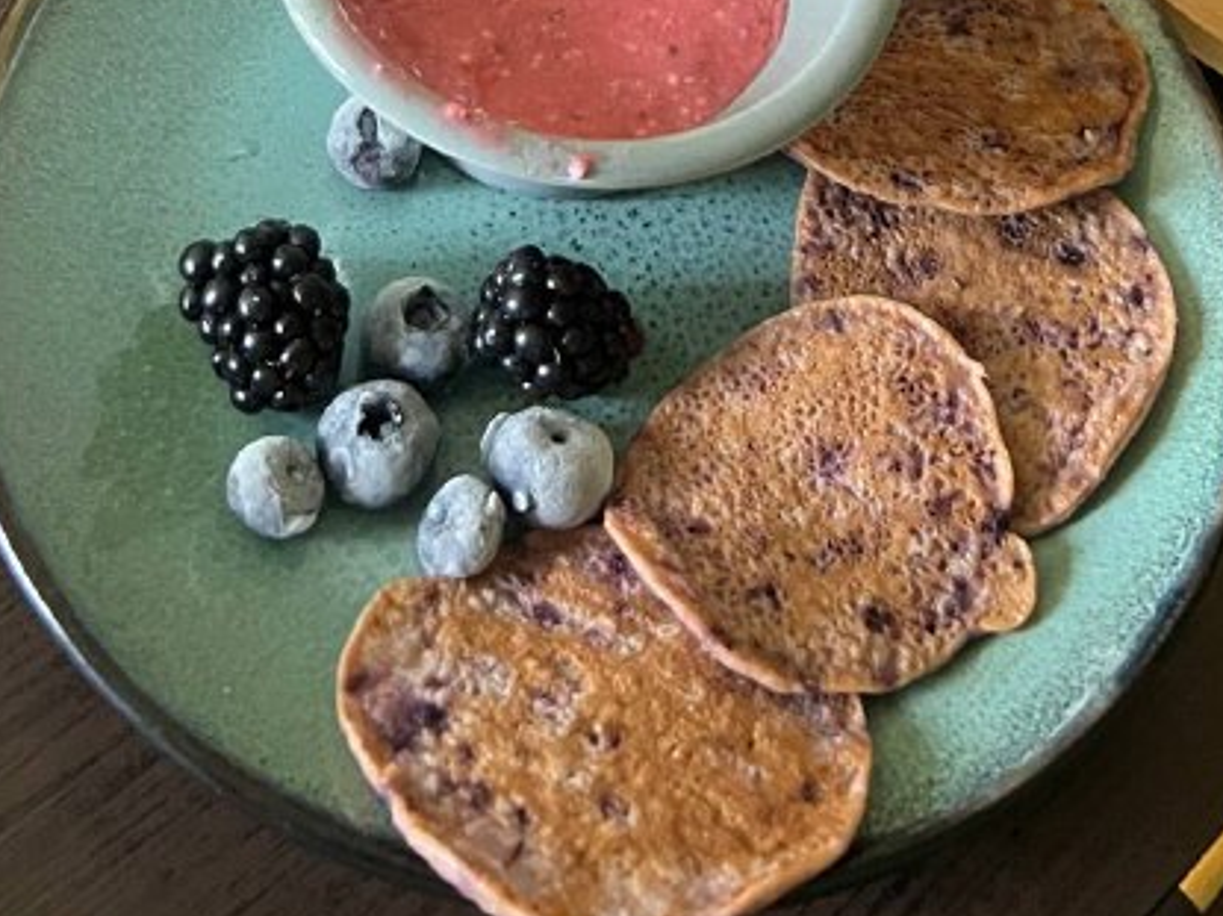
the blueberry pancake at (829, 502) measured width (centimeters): 7
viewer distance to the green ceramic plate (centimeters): 51
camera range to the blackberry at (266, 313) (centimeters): 47
